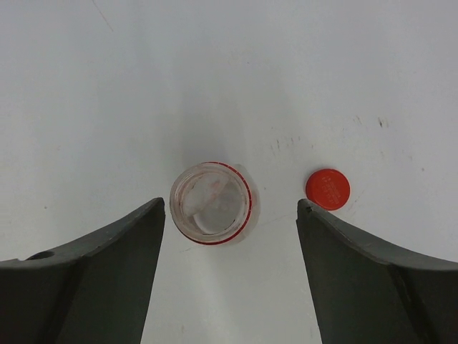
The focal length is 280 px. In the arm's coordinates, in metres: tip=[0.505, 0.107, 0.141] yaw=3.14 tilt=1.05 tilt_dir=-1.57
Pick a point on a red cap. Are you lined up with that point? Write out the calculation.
Red cap: pixel (326, 186)
Spot straight below the gripper: (233, 211)
Gap right in the image ≈ 0.087 m
Gap up in the image ≈ 0.022 m
Image right, in the arm's axes = (cos(yaw), sin(yaw)) = (cos(3.14), sin(3.14)) = (-1.000, 0.002)
Image up, in the arm's axes = (-sin(yaw), cos(yaw)) = (-0.002, -1.000)
Move = gap right × image right + gap up × image up = 0.087 × (-1.000, 0.002) + 0.022 × (-0.002, -1.000) = (-0.087, -0.022) m
Goal = tip + move = (0.505, 0.107) + (-0.087, -0.022) = (0.418, 0.085) m
Distance to move = √((-0.087)² + (-0.022)²) = 0.090 m
Lined up (within 0.02 m)? 0.090 ≥ 0.02, so no
